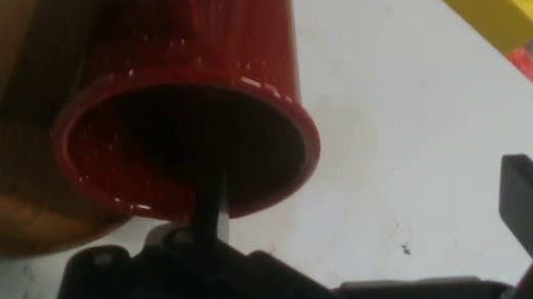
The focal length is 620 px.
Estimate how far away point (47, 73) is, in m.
0.248
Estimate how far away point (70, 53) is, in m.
0.236
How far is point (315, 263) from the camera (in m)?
0.329
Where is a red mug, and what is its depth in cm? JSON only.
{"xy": [188, 97], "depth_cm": 29.1}
